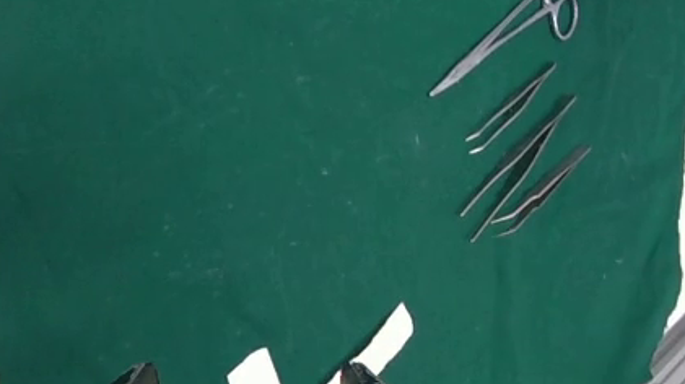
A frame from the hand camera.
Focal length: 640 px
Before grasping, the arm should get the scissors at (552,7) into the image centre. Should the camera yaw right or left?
right

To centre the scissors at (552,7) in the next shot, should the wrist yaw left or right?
right

